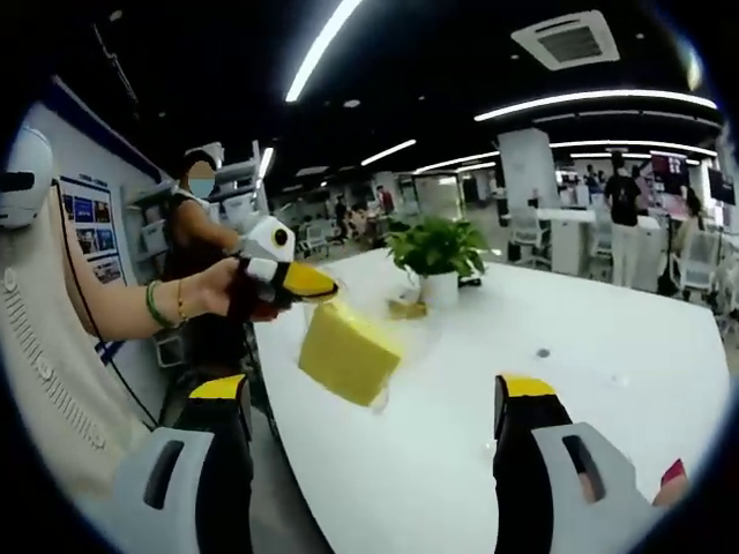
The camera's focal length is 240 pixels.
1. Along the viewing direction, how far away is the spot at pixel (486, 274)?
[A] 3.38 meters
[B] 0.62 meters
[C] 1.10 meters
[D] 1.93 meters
[C]
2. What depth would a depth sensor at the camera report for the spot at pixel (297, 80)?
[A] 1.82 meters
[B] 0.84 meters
[A]
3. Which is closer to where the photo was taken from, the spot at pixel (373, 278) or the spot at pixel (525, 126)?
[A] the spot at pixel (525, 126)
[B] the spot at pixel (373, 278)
[B]
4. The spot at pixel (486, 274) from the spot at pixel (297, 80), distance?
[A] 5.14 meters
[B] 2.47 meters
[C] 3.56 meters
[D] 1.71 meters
[B]
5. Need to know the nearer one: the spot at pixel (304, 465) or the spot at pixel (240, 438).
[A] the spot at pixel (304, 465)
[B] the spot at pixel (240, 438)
[B]
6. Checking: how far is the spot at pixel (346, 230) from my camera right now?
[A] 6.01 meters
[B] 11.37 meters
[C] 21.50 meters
[A]
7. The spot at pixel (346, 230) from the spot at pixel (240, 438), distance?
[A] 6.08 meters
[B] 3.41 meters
[A]
